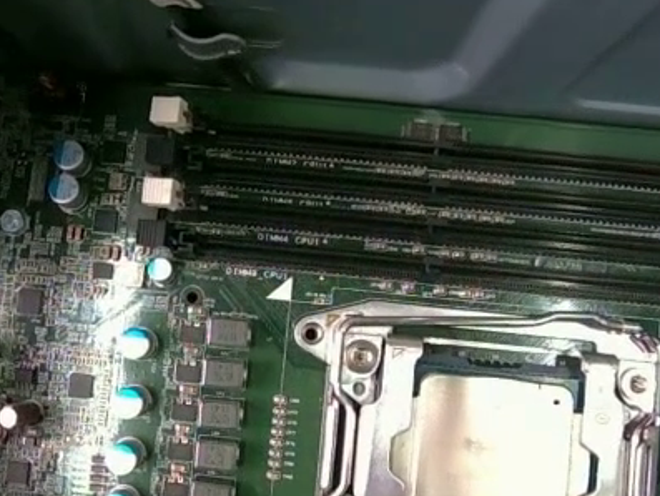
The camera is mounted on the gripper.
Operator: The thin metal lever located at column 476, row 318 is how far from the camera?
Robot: 17.2 centimeters.
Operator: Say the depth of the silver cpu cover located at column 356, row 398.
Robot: 16.7 centimeters.
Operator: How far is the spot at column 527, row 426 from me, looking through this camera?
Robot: 16.5 centimeters.
